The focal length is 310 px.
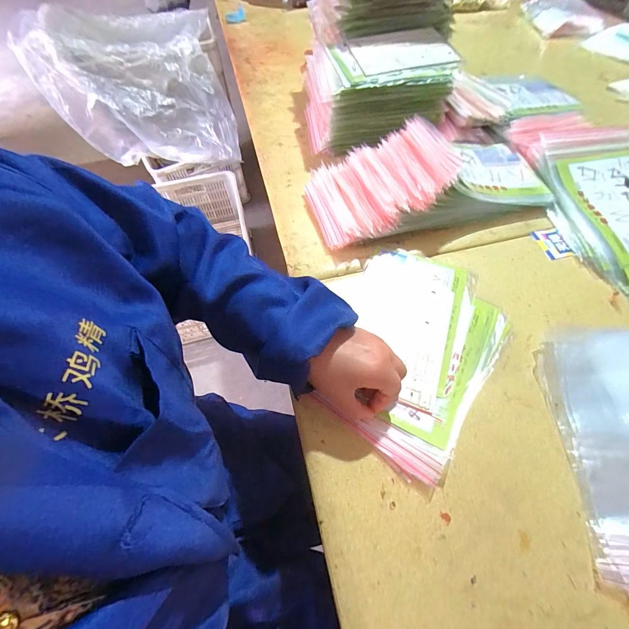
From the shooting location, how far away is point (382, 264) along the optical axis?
0.468m

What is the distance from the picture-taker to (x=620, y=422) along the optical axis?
331mm

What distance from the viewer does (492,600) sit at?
0.268m

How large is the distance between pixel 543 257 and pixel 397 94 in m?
0.377

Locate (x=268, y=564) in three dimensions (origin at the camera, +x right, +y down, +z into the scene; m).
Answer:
(-0.059, 0.322, 0.394)

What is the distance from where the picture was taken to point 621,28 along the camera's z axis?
2.717 ft

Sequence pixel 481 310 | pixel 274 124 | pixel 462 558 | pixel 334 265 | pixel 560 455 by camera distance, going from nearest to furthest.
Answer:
pixel 462 558, pixel 560 455, pixel 481 310, pixel 334 265, pixel 274 124

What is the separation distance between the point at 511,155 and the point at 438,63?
8.25 inches

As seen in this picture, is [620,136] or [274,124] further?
[274,124]

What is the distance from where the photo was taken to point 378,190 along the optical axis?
0.468 meters

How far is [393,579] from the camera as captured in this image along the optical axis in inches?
10.94

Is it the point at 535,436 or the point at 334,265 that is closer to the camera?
the point at 535,436

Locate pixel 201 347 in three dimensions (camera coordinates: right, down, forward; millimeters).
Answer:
(-441, 128, 1188)

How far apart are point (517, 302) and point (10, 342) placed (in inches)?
20.23

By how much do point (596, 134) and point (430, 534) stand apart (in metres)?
0.681

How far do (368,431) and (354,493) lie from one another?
62mm

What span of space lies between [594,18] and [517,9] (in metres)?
0.230

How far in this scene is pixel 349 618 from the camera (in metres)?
0.265

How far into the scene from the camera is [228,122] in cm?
123.3

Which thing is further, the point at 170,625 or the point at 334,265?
the point at 334,265

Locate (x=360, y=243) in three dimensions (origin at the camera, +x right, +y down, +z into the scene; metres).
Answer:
(0.074, -0.113, 0.487)

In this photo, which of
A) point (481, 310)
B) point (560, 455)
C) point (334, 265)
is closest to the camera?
point (560, 455)

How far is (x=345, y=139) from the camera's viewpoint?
59.2cm
